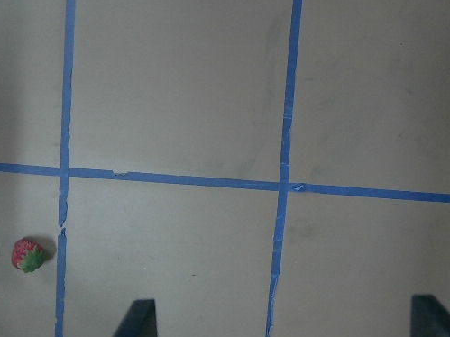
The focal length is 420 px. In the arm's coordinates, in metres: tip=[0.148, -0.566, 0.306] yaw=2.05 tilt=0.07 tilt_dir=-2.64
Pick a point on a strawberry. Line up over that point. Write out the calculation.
Strawberry: pixel (28, 254)
Where the gripper would land: (263, 198)
Gap right in the image ≈ -0.256 m
Gap up in the image ≈ -0.054 m
Image right, in the arm's axes = (cos(yaw), sin(yaw)) = (cos(2.05), sin(2.05)) = (-0.461, 0.887)
Image up, in the arm's axes = (-sin(yaw), cos(yaw)) = (-0.887, -0.461)
Move = gap right × image right + gap up × image up = -0.256 × (-0.461, 0.887) + (-0.054) × (-0.887, -0.461) = (0.166, -0.202) m
Target = tip + move = (0.148, -0.566) + (0.166, -0.202) = (0.314, -0.768) m
Length of the move = √(0.166² + (-0.202)²) = 0.261 m
Lined up before the move (within 0.02 m)? 0.261 ≥ 0.02, so no
